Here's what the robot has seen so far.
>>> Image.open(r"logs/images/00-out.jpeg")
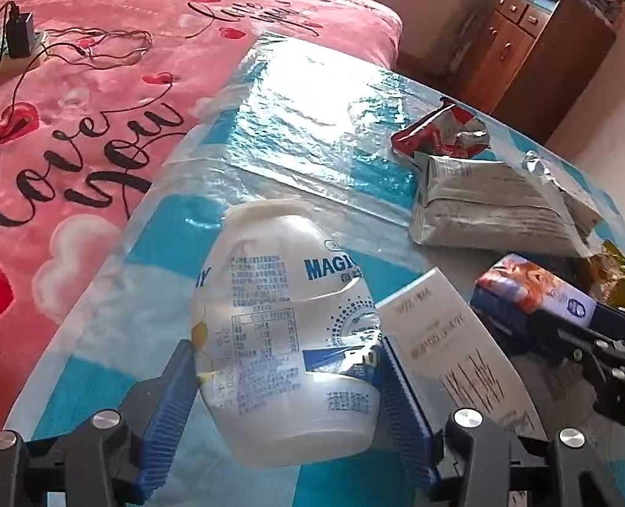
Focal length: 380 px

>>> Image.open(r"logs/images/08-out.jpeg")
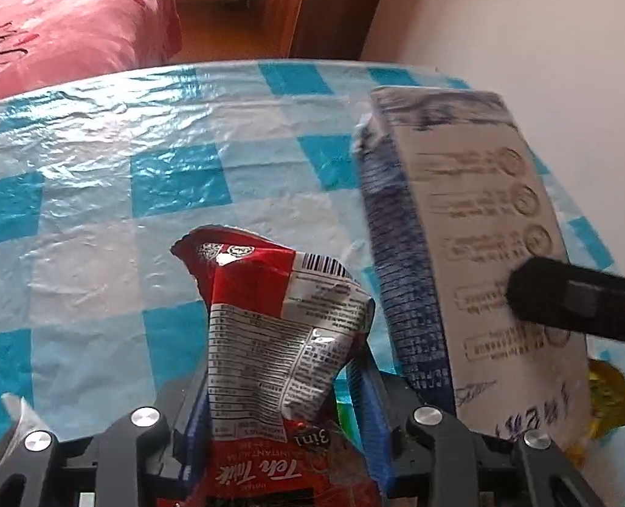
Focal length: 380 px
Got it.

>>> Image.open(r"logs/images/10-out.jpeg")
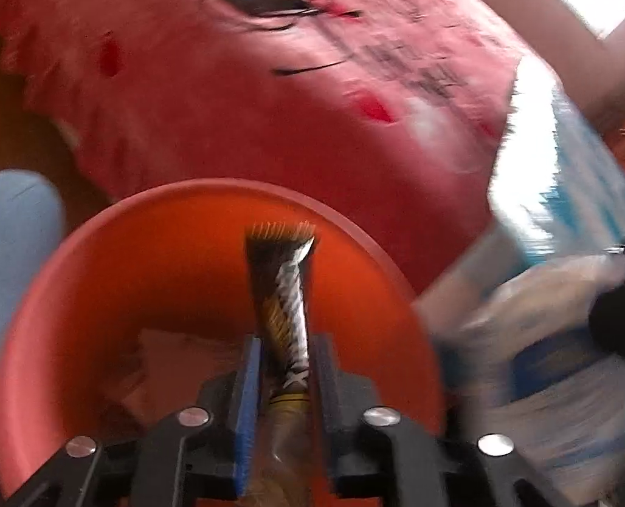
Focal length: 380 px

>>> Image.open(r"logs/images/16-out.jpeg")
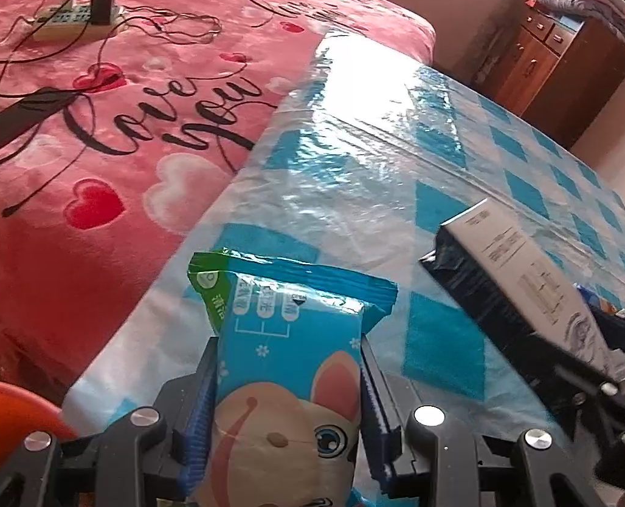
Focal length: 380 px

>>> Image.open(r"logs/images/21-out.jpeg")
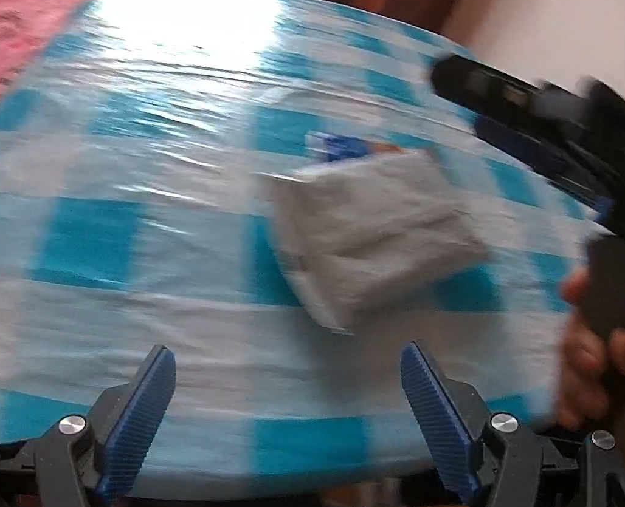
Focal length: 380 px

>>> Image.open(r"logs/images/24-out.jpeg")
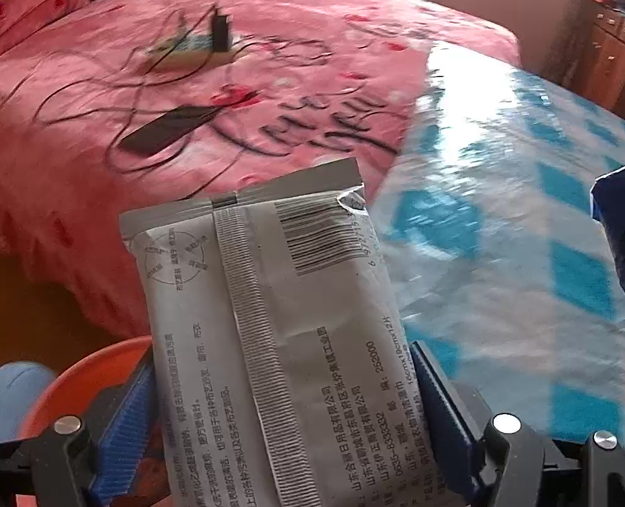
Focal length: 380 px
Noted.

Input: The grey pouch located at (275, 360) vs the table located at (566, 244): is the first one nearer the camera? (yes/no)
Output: Yes
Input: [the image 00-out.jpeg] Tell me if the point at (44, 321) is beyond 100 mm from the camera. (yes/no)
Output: Yes
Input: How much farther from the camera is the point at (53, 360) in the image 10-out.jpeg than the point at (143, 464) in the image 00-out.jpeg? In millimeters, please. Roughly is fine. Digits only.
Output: 58
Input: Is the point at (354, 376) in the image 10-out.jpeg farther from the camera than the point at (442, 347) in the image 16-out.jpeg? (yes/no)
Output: No
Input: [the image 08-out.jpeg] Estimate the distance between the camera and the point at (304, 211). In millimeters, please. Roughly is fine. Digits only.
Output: 215
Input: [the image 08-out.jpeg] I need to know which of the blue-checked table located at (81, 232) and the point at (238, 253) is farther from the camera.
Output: blue-checked table located at (81, 232)
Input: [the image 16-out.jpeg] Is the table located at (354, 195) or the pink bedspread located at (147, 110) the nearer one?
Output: table
